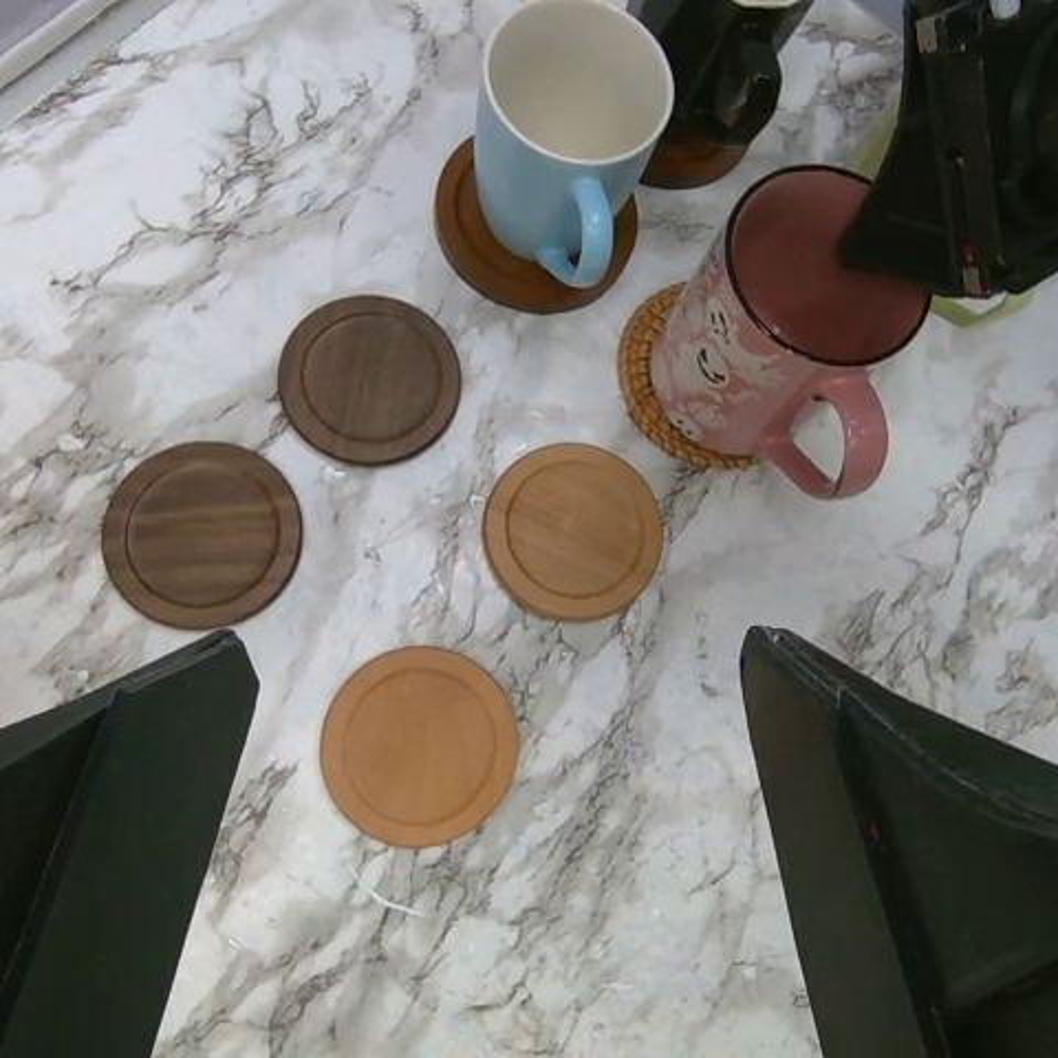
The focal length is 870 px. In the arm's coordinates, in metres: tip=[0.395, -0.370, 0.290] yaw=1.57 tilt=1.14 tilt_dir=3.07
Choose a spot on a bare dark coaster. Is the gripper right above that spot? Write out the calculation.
Bare dark coaster: at (369, 369)
Where the gripper would land: (431, 726)
Offset right in the image ≈ -0.035 m
Offset up in the image ≈ 0.174 m
Image right, in the arm's axes = (cos(yaw), sin(yaw)) = (cos(1.57), sin(1.57)) = (0.001, 1.000)
Image up, in the arm's axes = (-sin(yaw), cos(yaw)) = (-1.000, 0.001)
Move = offset right × image right + offset up × image up = -0.035 × (0.001, 1.000) + 0.174 × (-1.000, 0.001) = (-0.174, -0.035) m
Goal = tip + move = (0.395, -0.370) + (-0.174, -0.035) = (0.221, -0.405) m
Length of the move = √((-0.174)² + (-0.035)²) = 0.177 m
Lined up (within 0.02 m)? 0.177 ≥ 0.02, so no
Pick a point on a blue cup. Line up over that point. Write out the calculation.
Blue cup: at (576, 78)
Where the gripper would land: (431, 726)
Offset right in the image ≈ 0.057 m
Offset up in the image ≈ 0.294 m
Image right, in the arm's axes = (cos(yaw), sin(yaw)) = (cos(1.57), sin(1.57)) = (0.001, 1.000)
Image up, in the arm's axes = (-sin(yaw), cos(yaw)) = (-1.000, 0.001)
Move = offset right × image right + offset up × image up = 0.057 × (0.001, 1.000) + 0.294 × (-1.000, 0.001) = (-0.294, 0.057) m
Goal = tip + move = (0.395, -0.370) + (-0.294, 0.057) = (0.101, -0.313) m
Length of the move = √((-0.294)² + 0.057²) = 0.299 m
Lined up already (within 0.02 m)? 0.299 ≥ 0.02, so no
